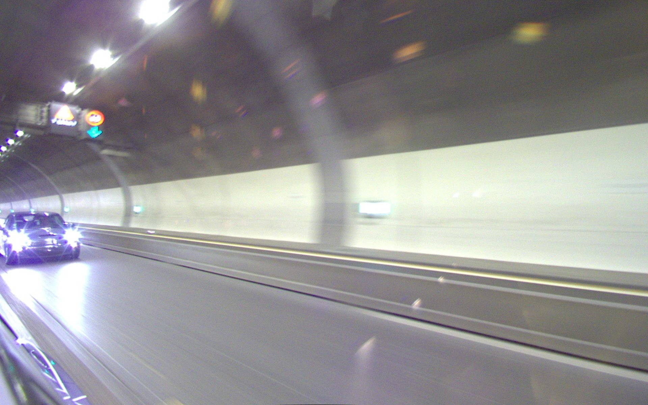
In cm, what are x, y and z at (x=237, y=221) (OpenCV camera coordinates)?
(-389, 95, 1610)

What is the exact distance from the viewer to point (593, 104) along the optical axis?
7.09 metres

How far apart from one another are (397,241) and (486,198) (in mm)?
2785

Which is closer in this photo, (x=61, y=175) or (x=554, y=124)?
(x=554, y=124)

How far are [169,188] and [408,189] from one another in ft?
51.8

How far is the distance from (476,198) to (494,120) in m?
2.00

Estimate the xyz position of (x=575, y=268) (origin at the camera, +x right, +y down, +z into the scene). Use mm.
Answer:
(5427, 1371, 7131)

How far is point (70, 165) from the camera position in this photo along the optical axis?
29.6 metres

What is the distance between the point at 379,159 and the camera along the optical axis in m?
10.7

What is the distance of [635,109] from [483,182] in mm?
3190

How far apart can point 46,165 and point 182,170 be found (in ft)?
80.9

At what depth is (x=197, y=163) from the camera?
57.7 feet

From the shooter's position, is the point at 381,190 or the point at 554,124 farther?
the point at 381,190

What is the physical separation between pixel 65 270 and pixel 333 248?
23.3 feet

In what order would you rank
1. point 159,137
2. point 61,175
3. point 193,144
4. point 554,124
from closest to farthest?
point 554,124 → point 193,144 → point 159,137 → point 61,175

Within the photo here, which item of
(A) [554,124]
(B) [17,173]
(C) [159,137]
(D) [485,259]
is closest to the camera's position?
(A) [554,124]

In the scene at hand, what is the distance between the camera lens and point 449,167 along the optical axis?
9.38 metres

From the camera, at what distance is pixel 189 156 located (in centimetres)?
1773

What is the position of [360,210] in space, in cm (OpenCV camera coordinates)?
(142, 29, 1144)

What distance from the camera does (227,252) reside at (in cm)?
1113

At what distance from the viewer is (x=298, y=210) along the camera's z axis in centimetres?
1340

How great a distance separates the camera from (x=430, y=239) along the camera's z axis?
31.8 feet

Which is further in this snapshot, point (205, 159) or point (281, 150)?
point (205, 159)
